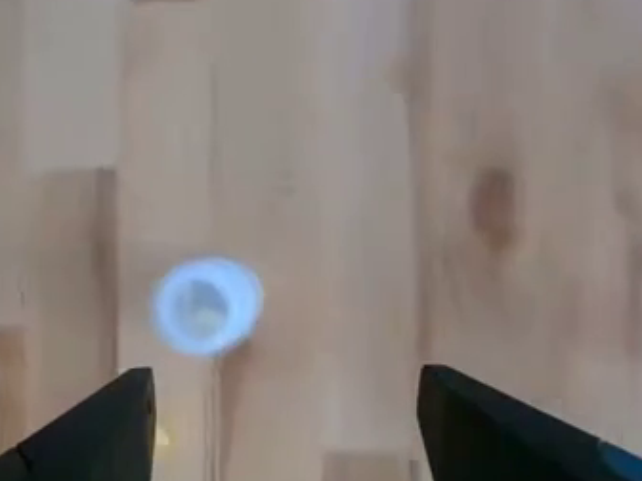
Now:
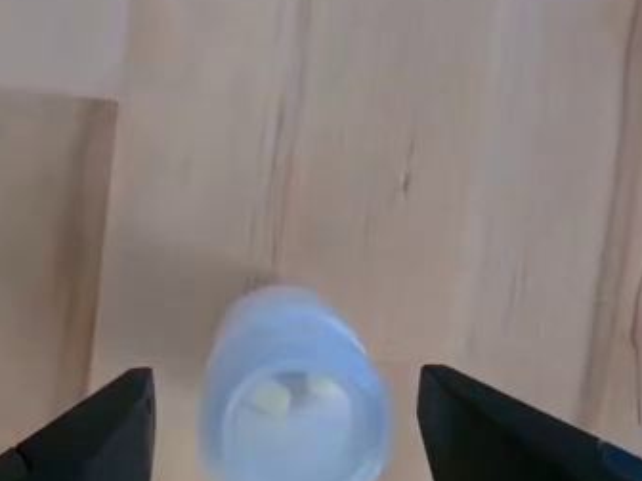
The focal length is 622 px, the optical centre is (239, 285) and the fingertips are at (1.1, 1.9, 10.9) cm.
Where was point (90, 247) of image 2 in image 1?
[109, 254]
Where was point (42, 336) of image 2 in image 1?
[89, 310]
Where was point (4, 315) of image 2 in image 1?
[66, 301]
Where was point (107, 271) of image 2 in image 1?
[121, 267]
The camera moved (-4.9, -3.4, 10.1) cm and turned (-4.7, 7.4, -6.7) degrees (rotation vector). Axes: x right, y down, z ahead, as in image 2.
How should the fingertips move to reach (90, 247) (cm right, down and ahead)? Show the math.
Match in image 1: (109, 254)
Lens distortion: small
Without the rotation = (109, 254) rotated by (4.7, -7.4, 6.7) degrees = (29, 180)
Shift in y = 180 - 247 = -67 px
Pixels from centre = 180 - 285 = -105 px
Depth = (focal length * move down - pixels from centre * move ahead) / shift = (622 * (-3.4) - (-105) * 10.1) / (-67) = (-2114.8 - (-1060.5)) / (-67) = -1054.3 / (-67) = 15.7 cm
Right of the camera = (x - centre x) * depth / focal length = (90 - 239) * 15.7 / 622 = -3.8 cm
Down from the camera = (y - centre y) * depth / focal length = (247 - 285) * 15.7 / 622 = -1.0 cm
From the fingertips = (right, down, depth) - fingertips = (-3.8, -1.0, 15.7) - (1.1, 1.9, 10.9) = (-4.9, -2.9, 4.8) cm
Between the fingers? no
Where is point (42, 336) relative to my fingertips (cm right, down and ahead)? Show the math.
Match in image 1: (89, 310)
Lens distortion: small
Without the rotation = (89, 310) rotated by (4.7, -7.4, 6.7) degrees = (2, 236)
Shift in y = 236 - 336 = -100 px
Pixels from centre = 236 - 285 = -49 px
Depth = (focal length * move down - pixels from centre * move ahead) / shift = (622 * (-3.4) - (-49) * 10.1) / (-100) = (-2114.8 - (-494.9)) / (-100) = -1619.9 / (-100) = 16.2 cm
Right of the camera = (x - centre x) * depth / focal length = (42 - 239) * 16.2 / 622 = -5.1 cm
Down from the camera = (y - centre y) * depth / focal length = (336 - 285) * 16.2 / 622 = 1.3 cm
From the fingertips = (right, down, depth) - fingertips = (-5.1, 1.3, 16.2) - (1.1, 1.9, 10.9) = (-6.2, -0.6, 5.3) cm
Between the fingers? no
